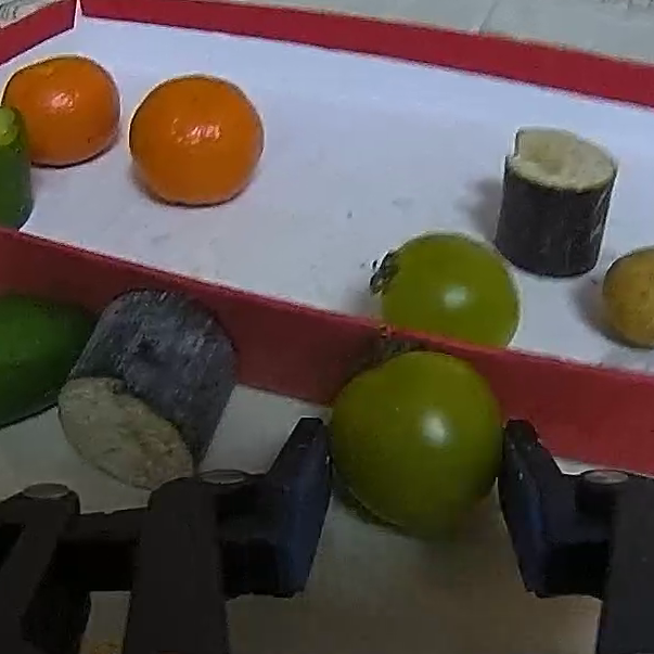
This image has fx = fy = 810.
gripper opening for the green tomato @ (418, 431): 1.2 inches
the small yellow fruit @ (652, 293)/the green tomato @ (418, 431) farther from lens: the small yellow fruit
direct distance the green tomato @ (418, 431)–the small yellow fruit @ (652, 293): 4.2 inches
